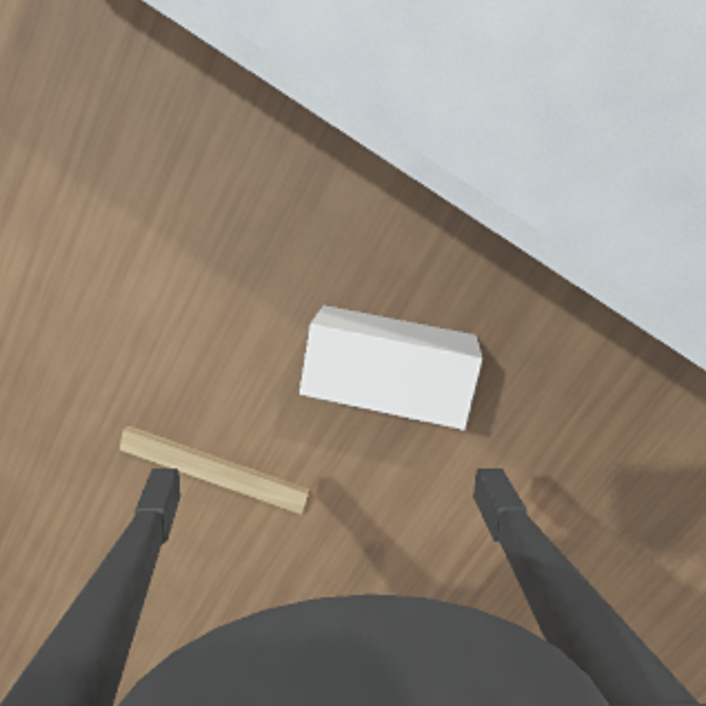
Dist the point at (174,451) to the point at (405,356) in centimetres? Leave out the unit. 11.2
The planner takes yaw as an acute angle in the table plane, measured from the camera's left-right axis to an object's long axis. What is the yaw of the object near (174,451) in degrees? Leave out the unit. 17
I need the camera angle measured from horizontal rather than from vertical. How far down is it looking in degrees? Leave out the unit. 71
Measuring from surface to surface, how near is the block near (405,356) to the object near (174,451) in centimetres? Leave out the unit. 5.2
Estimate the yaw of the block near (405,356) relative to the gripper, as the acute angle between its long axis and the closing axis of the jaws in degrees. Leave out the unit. 8
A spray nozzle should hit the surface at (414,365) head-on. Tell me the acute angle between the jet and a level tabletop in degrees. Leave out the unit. 90
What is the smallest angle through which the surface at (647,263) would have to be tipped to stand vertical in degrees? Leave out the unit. 90
